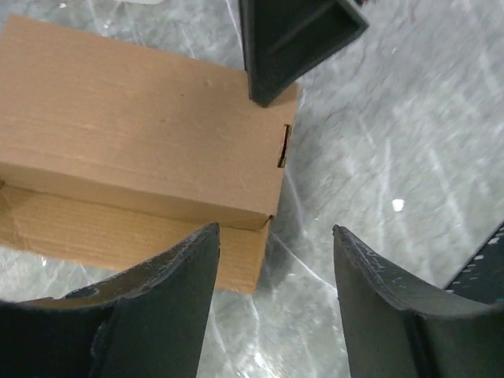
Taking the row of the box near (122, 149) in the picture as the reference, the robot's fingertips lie below it.
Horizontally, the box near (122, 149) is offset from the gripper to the left.
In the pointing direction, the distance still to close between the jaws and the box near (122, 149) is 6 cm.
